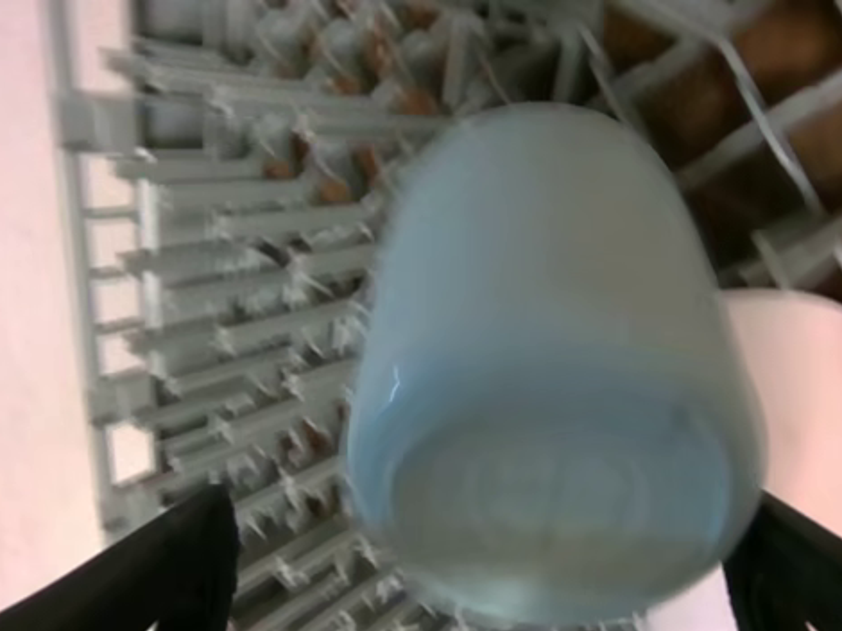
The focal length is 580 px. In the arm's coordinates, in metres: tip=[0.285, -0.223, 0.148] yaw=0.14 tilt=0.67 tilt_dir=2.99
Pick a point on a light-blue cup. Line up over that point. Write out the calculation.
Light-blue cup: at (554, 445)
Spot straight below the gripper: (482, 532)
Gap right in the picture ≈ 0.015 m
Gap up in the picture ≈ 0.022 m
Picture right, in the arm's axes = (cos(yaw), sin(yaw)) = (cos(0.14), sin(0.14)) = (0.990, 0.140)
Picture up, in the arm's axes = (-sin(yaw), cos(yaw)) = (-0.140, 0.990)
Move = gap right * picture right + gap up * picture up = 0.015 * (0.990, 0.140) + 0.022 * (-0.140, 0.990) = (0.012, 0.024) m
Goal = tip + move = (0.285, -0.223) + (0.012, 0.024) = (0.297, -0.199) m
Length of the move = sqrt(0.012^2 + 0.024^2) = 0.027 m
Lined up before moving (within 0.02 m)? 0.027 >= 0.02, so no
